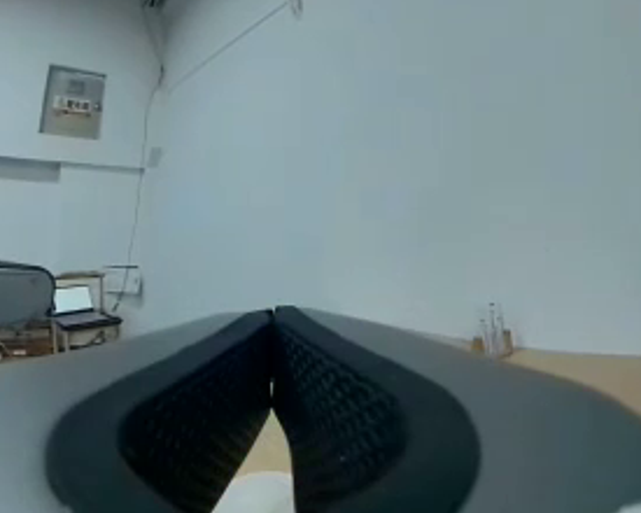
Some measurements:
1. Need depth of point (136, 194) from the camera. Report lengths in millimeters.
approx. 2235 mm
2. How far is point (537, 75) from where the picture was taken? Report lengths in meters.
approx. 0.721 m
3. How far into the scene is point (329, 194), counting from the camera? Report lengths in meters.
approx. 1.219 m
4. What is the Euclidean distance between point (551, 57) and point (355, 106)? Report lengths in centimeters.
approx. 61.2 cm
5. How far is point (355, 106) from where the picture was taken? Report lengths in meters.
approx. 1.096 m
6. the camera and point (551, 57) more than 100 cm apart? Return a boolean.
false
